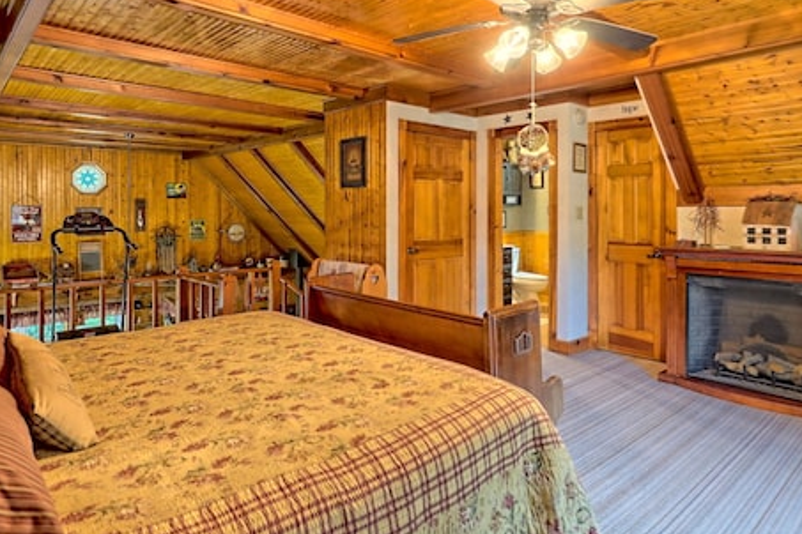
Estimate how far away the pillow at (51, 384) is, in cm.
141.1
